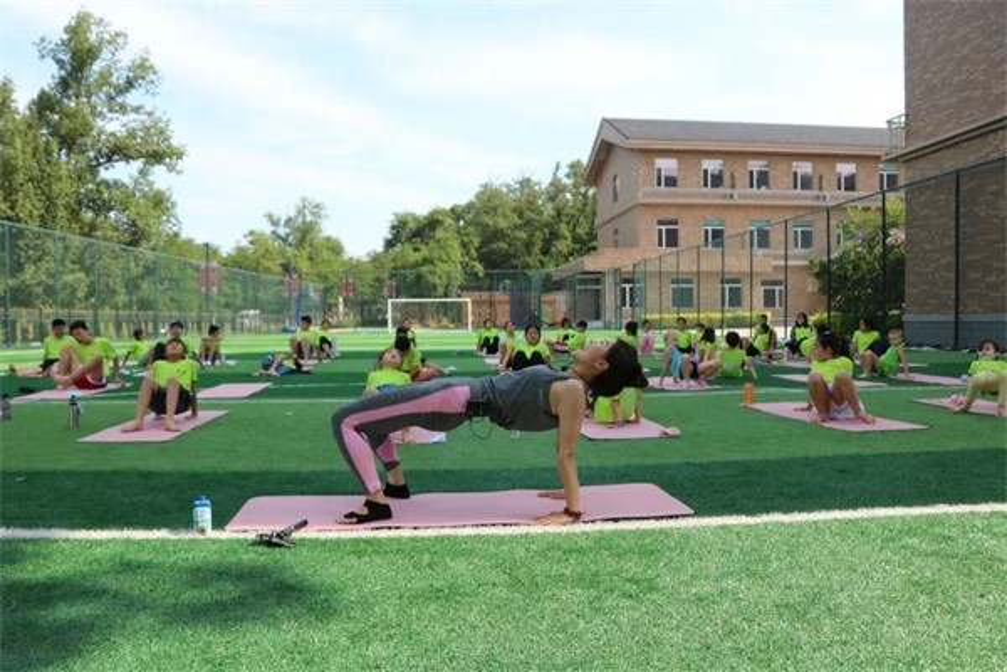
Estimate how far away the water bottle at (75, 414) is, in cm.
789.1
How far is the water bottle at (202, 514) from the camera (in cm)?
417.6
